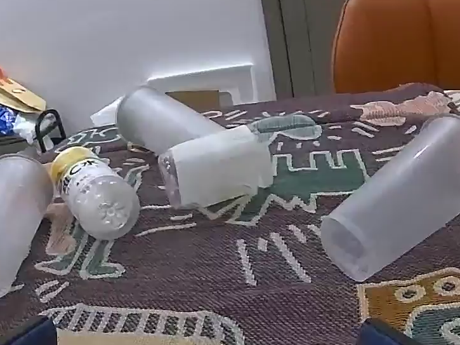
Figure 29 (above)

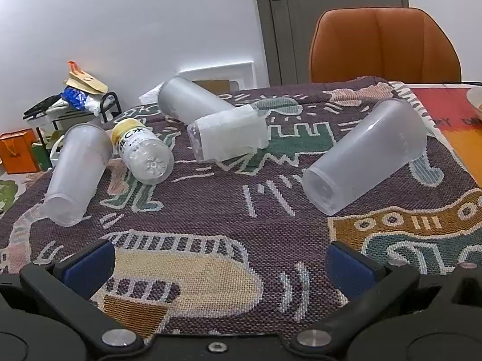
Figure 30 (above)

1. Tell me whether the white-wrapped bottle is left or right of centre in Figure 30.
left
